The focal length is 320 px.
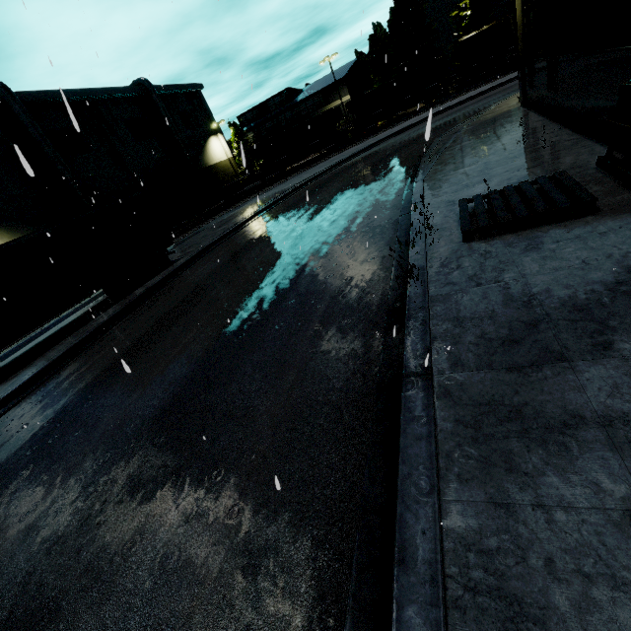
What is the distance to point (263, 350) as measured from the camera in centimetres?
605

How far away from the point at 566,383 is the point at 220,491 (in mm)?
3803

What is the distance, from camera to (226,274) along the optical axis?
464 inches

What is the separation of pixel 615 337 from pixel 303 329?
14.4ft

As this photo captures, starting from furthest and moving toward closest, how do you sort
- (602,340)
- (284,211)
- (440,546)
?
(284,211) > (602,340) > (440,546)

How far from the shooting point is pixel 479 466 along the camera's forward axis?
8.46 feet

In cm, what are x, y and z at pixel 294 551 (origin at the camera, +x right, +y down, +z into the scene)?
(-19, 213, 285)

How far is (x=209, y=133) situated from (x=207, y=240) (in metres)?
40.9

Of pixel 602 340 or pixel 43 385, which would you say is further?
pixel 43 385

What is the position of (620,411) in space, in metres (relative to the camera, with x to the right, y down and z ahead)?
(2.43, 0.77, 2.51)

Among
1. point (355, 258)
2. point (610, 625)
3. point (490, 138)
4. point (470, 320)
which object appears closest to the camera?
point (610, 625)

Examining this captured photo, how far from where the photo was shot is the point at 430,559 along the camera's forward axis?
2186 mm

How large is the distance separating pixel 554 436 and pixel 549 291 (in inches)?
84.5

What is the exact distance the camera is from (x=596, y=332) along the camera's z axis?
3193 millimetres

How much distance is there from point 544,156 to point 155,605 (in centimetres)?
1129

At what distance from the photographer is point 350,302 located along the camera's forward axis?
629cm

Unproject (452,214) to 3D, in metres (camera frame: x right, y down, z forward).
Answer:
(3.16, -2.34, 7.30)

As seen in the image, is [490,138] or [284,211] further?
[284,211]

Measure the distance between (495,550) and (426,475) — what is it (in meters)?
0.65

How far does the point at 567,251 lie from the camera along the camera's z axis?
4469 millimetres

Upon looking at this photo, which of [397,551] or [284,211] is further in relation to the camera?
[284,211]

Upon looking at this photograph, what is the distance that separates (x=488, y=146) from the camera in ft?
36.8

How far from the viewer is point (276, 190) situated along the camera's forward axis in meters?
27.0
